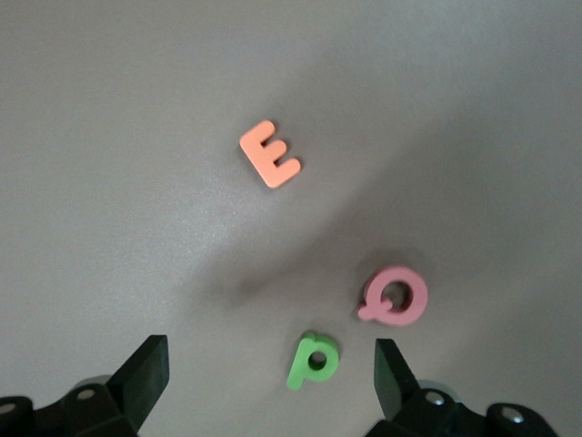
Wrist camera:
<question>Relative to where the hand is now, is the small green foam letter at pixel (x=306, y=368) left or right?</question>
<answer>right</answer>
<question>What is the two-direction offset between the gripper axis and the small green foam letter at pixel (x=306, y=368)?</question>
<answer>1.7 centimeters right; 2.2 centimeters down</answer>
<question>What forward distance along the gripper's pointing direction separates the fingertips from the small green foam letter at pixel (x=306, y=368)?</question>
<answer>3.1 centimeters</answer>
